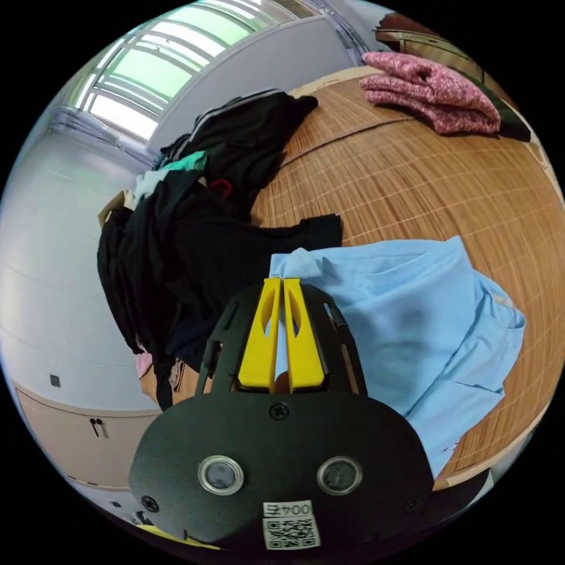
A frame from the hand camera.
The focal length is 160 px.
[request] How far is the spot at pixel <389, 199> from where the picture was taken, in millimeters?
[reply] About 245 millimeters.
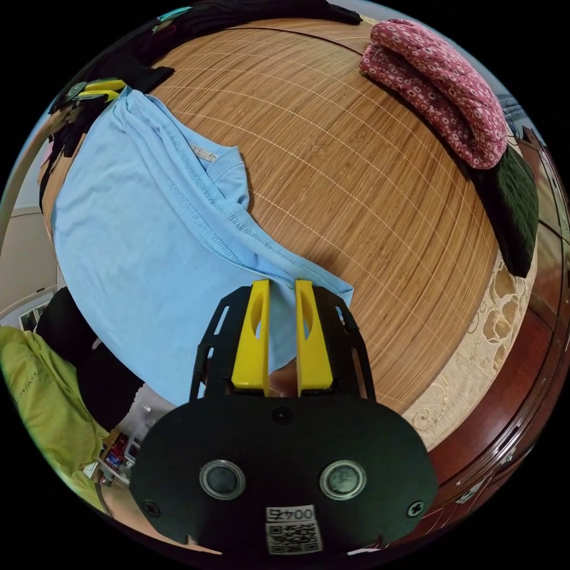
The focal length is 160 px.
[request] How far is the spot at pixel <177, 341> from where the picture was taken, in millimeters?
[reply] About 205 millimeters.
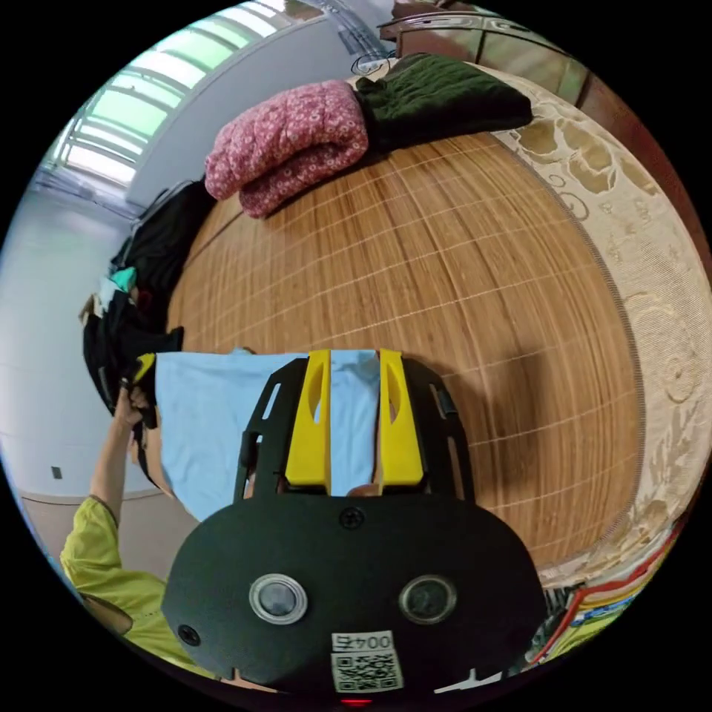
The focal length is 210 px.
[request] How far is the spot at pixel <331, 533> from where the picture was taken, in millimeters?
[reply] About 41 millimeters.
